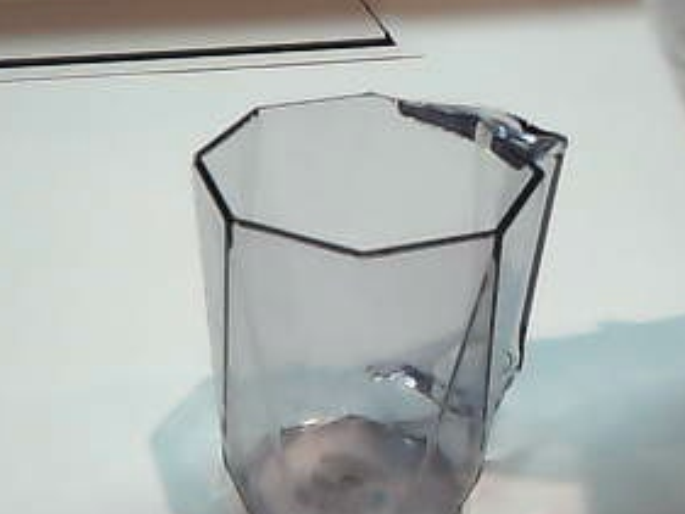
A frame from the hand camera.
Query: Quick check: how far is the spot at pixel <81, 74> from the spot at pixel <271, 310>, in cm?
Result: ~35.8cm
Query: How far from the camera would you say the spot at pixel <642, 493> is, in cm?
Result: ~32.1cm
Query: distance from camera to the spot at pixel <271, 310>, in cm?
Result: ~24.8cm
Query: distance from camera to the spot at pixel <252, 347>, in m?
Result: ~0.258m
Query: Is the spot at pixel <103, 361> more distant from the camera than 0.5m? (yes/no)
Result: No
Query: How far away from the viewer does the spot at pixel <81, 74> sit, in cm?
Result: ~56.9cm
